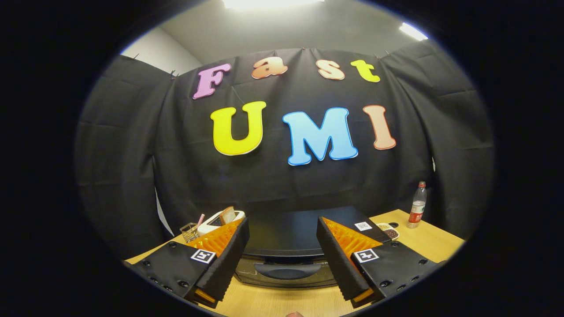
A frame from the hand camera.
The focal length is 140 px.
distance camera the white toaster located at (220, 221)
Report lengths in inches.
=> 16.4 in
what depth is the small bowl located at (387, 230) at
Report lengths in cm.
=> 37.8 cm
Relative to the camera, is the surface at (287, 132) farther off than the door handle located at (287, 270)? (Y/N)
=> Y
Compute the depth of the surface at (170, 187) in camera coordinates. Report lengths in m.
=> 0.675 m
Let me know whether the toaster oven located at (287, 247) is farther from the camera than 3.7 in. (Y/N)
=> Y
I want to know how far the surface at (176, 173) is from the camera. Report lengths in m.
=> 0.685 m
